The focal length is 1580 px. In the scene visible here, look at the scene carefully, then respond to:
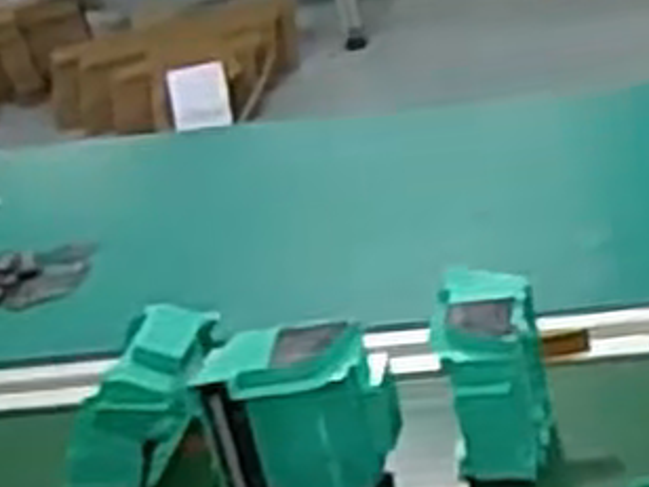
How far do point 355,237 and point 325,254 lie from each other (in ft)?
0.172

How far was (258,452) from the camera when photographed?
0.705 metres

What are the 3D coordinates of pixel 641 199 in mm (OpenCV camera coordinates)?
(355, -49, 1745)

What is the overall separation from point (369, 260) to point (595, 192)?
0.269 m

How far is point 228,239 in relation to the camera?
6.073ft

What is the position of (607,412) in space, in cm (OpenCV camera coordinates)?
(12.9, 7.7, 71.2)

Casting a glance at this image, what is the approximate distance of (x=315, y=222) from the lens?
1884 mm

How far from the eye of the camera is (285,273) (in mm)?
1786

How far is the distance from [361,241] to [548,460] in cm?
114.3

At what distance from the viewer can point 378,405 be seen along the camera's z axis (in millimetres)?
683

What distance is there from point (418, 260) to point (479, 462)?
1.125 m

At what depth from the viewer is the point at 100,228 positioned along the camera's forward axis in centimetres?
187.8

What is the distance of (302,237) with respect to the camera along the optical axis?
6.078 feet

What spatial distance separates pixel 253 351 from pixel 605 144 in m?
1.138

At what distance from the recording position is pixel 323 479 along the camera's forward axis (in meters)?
0.714

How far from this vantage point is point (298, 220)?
1888mm

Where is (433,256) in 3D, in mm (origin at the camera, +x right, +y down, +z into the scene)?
(124, 14, 1794)

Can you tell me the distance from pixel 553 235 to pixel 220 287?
0.380 metres
